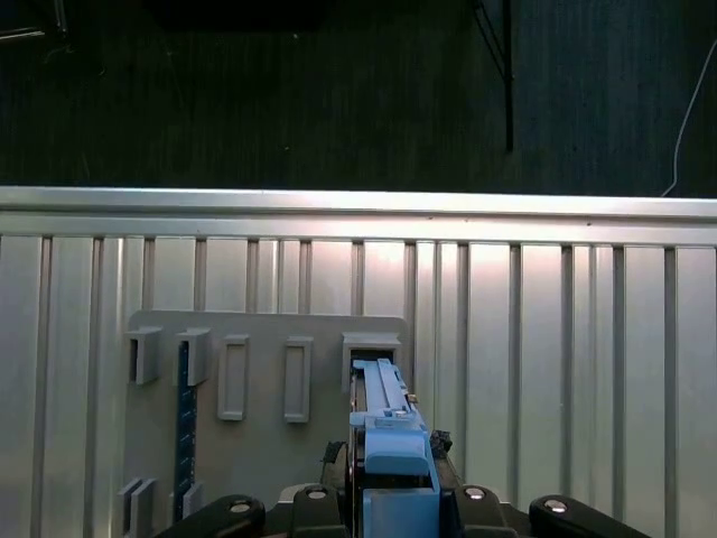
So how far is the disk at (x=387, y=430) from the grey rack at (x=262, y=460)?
~22 cm.
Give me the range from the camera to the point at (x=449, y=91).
~115 cm.
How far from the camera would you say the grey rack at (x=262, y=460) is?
~32 cm.
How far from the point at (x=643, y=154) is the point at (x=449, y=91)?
~54 cm.
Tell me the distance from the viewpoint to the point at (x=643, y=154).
~117 cm.
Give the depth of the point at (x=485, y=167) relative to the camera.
~115 cm.
